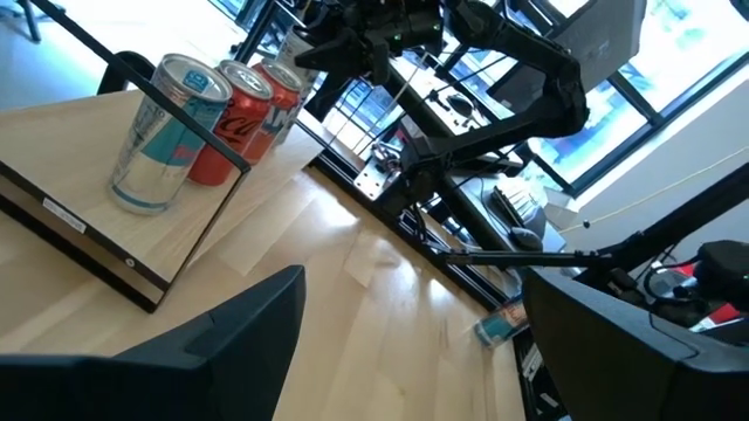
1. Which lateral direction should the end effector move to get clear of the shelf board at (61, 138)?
right
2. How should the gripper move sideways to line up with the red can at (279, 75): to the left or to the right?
left
